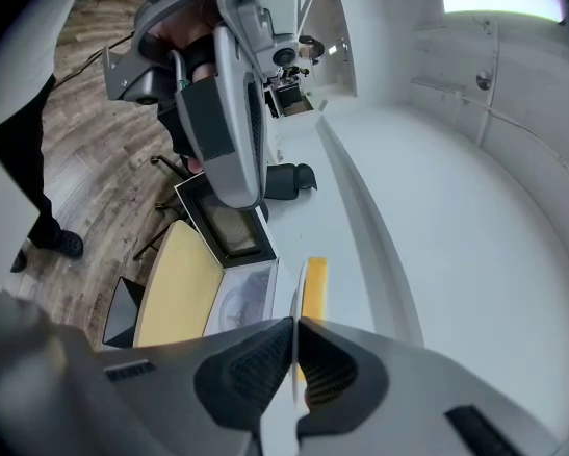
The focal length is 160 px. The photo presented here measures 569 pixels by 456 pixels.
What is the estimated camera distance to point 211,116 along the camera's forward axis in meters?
0.067

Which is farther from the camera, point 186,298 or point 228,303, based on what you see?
point 228,303

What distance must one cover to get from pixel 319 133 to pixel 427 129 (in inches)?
57.54

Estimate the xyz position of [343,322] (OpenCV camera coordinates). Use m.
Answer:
(0.289, 0.464, 0.663)

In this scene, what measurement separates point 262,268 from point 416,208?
35.98 inches

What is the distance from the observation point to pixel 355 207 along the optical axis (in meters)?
1.098

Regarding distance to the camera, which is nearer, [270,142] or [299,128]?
[270,142]

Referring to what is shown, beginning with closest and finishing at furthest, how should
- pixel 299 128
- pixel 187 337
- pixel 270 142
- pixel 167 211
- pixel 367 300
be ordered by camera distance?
1. pixel 187 337
2. pixel 367 300
3. pixel 167 211
4. pixel 270 142
5. pixel 299 128

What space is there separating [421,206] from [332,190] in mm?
706

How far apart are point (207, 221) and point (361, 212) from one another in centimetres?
97.7

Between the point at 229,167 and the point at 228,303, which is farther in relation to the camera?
the point at 228,303

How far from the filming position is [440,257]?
0.542 meters

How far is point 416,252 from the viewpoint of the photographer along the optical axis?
0.603m

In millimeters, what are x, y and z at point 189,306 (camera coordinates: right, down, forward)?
(-305, 242, 426)

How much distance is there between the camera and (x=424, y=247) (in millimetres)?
602

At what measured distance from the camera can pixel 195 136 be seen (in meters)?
0.075

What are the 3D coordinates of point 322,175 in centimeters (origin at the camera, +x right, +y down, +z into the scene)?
(36.5, -51.1, 145.9)

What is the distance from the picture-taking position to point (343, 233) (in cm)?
98.9

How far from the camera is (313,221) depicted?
112.8cm

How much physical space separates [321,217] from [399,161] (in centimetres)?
80.6

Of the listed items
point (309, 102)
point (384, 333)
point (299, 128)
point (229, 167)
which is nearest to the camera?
point (229, 167)

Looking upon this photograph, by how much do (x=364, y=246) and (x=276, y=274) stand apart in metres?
0.640

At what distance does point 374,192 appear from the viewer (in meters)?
0.915
